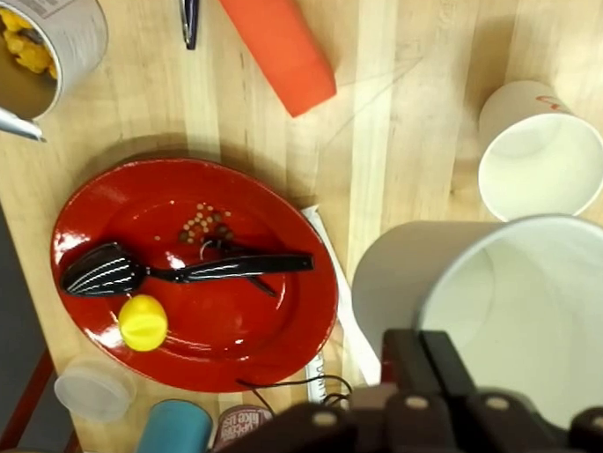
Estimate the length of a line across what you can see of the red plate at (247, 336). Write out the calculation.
Physical span ≈ 25.1 cm
Edge pixels: (69, 200), (318, 349)
Span in pixels = √((318 − 69)² + (349 − 200)²) = 290 px
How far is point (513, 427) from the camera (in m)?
0.120
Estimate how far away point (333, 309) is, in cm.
56.9
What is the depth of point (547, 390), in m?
0.222
